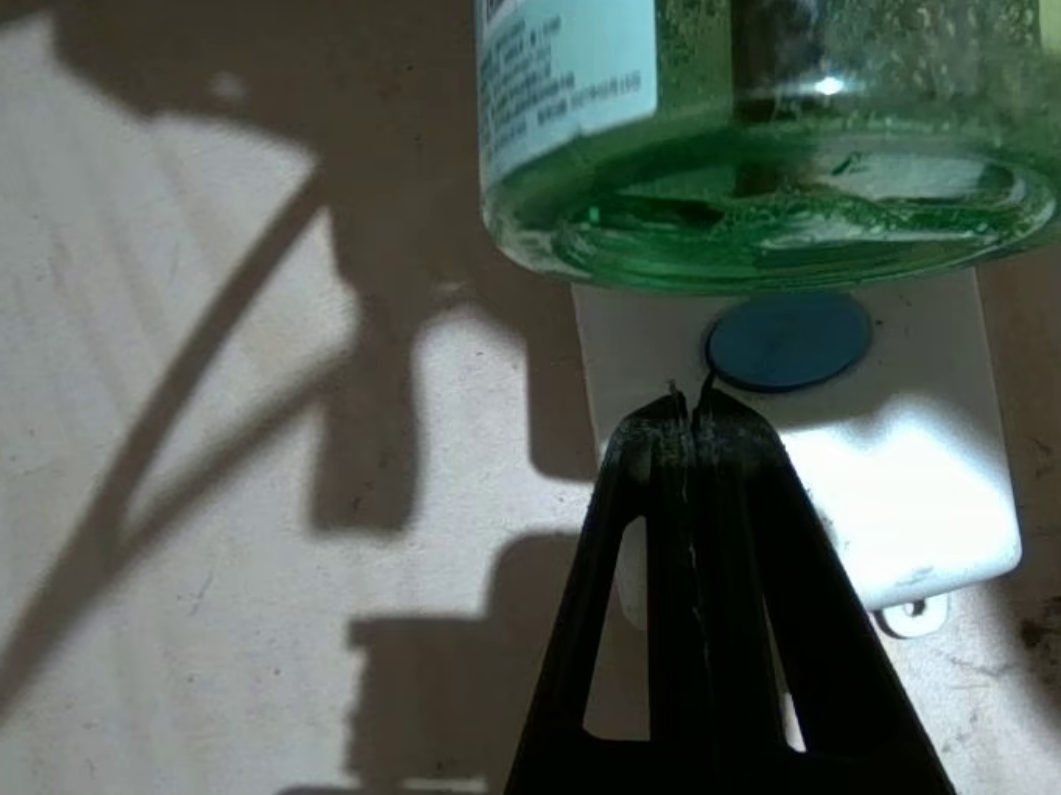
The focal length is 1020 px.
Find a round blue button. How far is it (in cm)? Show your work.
Pixel: (783, 341)
Edges: (705, 347), (870, 339)
Apparent span = sqrt((870 - 705)**2 + (347 - 339)**2) = 165 px
Real span ~ 2.1 cm
Distance from the camera = focal length * real span / apparent span = 1020 * 2.1 / 165 = 13.0 cm
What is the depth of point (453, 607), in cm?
17.2
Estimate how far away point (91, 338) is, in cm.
17.7
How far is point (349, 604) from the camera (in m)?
0.172
